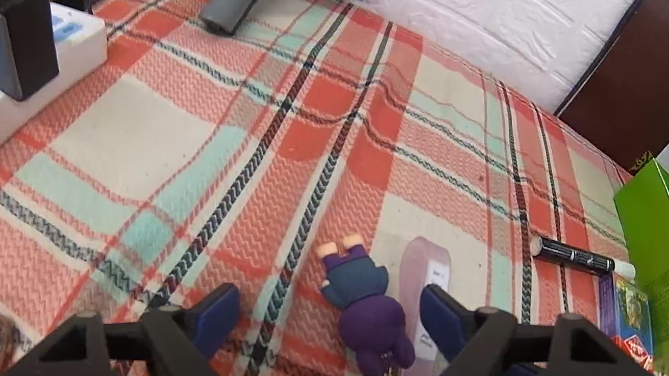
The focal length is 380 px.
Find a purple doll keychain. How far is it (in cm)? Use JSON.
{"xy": [373, 320], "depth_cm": 14.7}
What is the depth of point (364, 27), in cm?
35.4
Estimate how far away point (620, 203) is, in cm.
32.7
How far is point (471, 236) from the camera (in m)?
0.23
